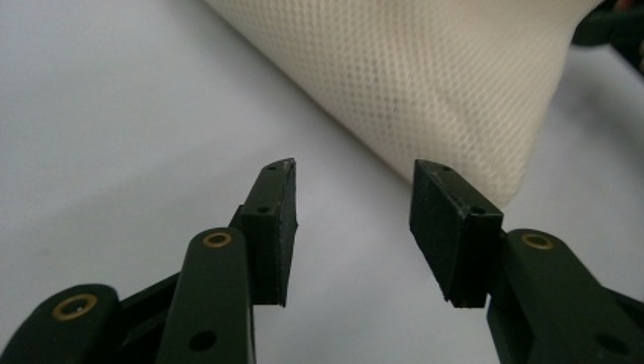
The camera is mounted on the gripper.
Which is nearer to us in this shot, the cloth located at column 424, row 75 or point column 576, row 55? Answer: The cloth located at column 424, row 75.
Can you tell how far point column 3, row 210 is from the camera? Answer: 13.1 cm.
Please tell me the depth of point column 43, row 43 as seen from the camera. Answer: 16.0 cm.
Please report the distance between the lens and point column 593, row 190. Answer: 24.2 cm.
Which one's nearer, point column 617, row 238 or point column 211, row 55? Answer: Point column 211, row 55.
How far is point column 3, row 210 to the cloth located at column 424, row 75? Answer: 19.0 cm.
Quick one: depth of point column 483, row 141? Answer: 15.7 cm.
